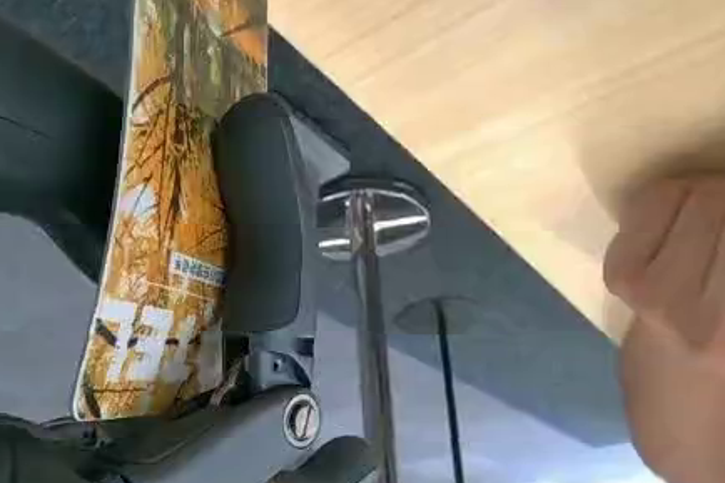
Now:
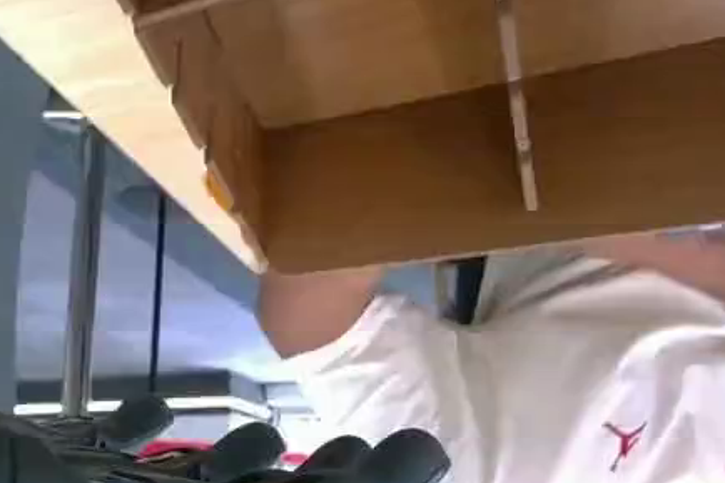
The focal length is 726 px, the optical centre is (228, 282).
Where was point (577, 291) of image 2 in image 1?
out of view
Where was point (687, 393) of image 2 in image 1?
out of view
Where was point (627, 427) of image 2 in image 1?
out of view
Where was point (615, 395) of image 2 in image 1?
out of view
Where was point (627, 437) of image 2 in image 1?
out of view
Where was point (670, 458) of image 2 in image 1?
out of view
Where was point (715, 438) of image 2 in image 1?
out of view
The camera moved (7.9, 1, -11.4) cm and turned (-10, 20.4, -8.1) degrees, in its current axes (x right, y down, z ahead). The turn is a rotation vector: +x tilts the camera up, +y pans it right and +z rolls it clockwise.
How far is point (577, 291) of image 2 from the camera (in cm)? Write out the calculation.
Match in image 1: out of view, so can't triangulate
Depth ≈ 75.1 cm
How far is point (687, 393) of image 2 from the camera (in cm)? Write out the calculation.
Match in image 1: out of view, so can't triangulate
Depth ≈ 75.0 cm
